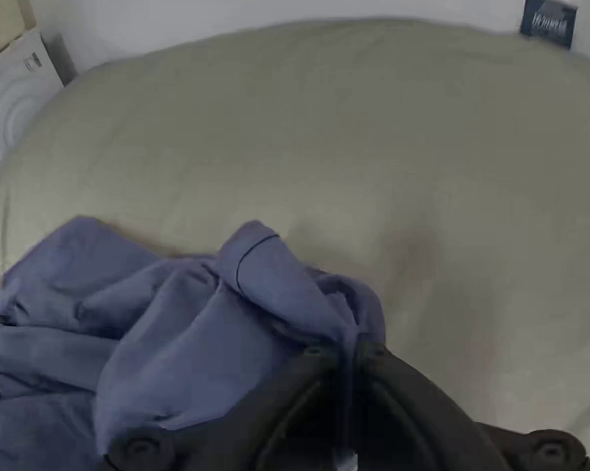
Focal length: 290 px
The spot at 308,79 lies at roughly 38.5 cm from the camera.
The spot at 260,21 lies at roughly 69.8 cm from the camera.
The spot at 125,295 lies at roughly 20.0 cm from the camera.
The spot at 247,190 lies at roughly 27.8 cm from the camera.
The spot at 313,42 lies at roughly 48.3 cm from the camera.
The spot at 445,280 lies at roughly 18.9 cm from the camera.
